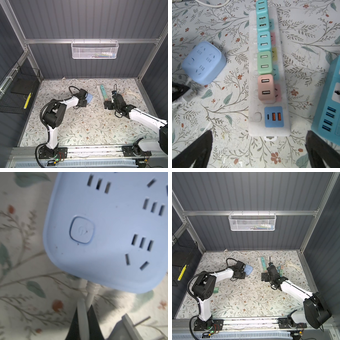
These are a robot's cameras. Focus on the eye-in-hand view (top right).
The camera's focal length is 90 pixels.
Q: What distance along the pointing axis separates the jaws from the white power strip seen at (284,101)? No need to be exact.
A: 8 centimeters
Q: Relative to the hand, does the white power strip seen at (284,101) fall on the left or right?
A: Right
